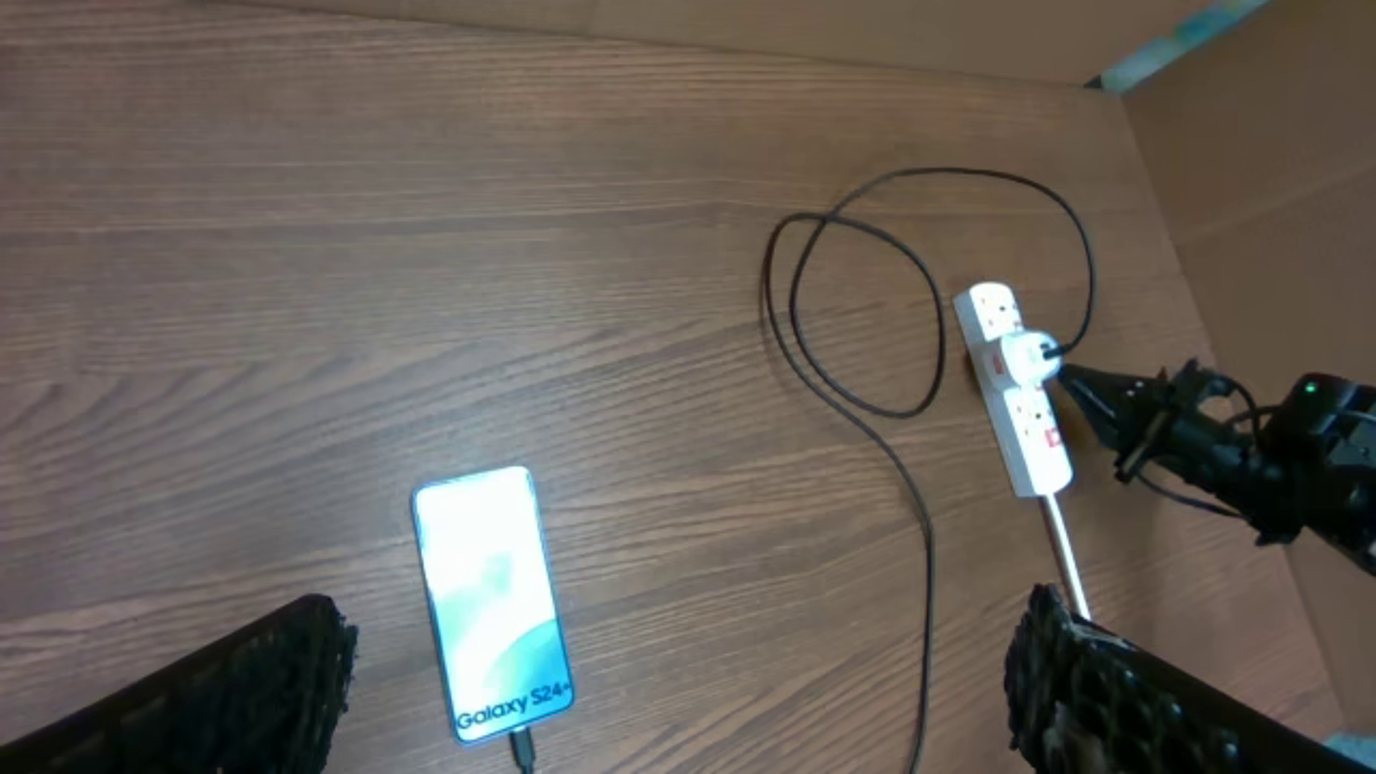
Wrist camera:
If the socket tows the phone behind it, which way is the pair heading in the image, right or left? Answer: right
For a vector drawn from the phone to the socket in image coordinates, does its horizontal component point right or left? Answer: right
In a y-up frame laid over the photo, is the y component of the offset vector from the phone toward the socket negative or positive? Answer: positive
